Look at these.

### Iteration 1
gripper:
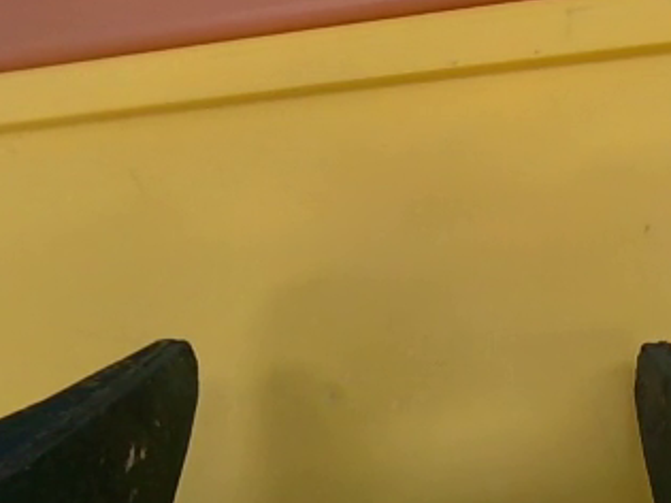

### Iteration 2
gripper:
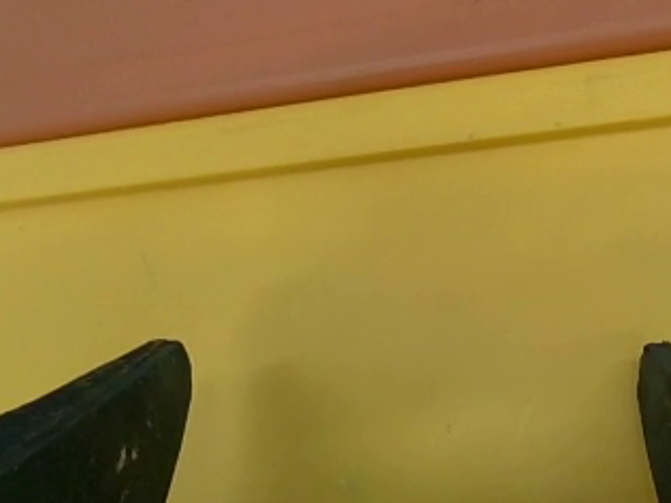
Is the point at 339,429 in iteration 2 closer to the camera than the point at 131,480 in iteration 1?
no
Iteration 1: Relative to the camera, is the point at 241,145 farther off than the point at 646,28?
yes
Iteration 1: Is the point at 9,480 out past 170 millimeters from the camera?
no
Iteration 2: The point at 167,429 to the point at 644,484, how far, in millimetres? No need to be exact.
84 millimeters
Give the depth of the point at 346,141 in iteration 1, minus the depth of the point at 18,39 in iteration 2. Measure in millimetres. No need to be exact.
-34 millimeters
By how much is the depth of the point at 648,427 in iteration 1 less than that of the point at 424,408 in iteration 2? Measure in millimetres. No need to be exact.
27 millimeters
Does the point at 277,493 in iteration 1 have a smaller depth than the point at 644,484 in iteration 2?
no
